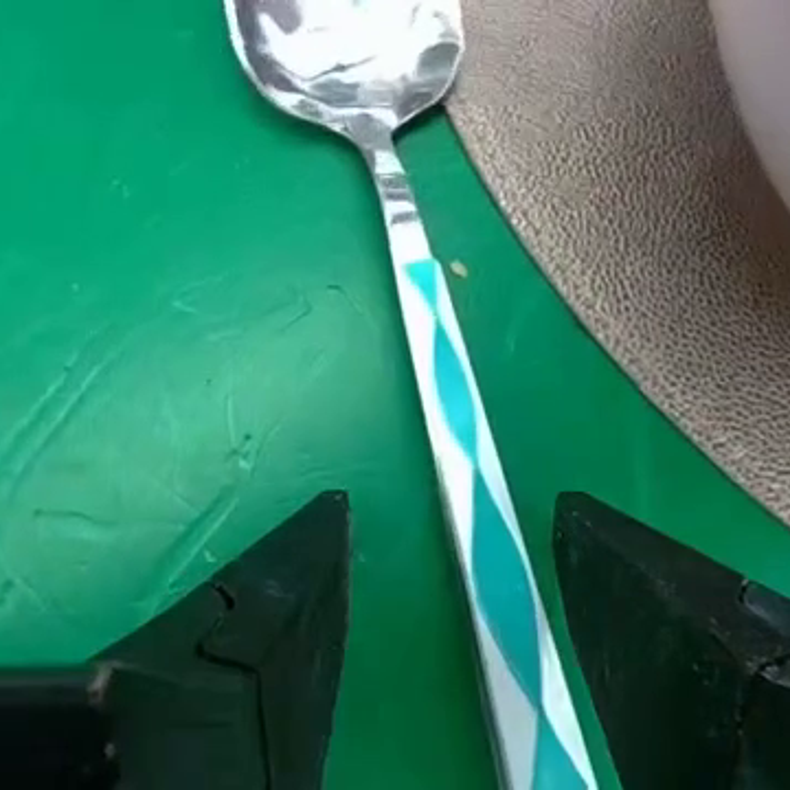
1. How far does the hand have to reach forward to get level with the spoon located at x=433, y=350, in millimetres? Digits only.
19
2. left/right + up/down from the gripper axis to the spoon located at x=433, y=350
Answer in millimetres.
left by 2, then up by 23
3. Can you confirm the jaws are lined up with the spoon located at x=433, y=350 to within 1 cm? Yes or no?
No
